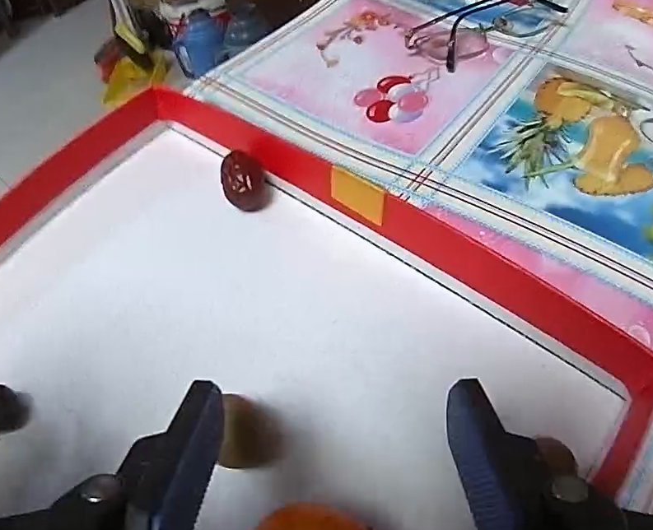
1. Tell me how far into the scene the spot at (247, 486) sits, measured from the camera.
5.7 inches
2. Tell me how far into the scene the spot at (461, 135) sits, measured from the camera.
9.5 inches
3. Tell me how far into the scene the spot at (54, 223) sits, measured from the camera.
8.9 inches
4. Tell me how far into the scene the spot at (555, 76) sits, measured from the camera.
10.4 inches
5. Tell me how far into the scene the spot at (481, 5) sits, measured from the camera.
12.7 inches
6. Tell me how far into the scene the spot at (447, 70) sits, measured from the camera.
10.9 inches
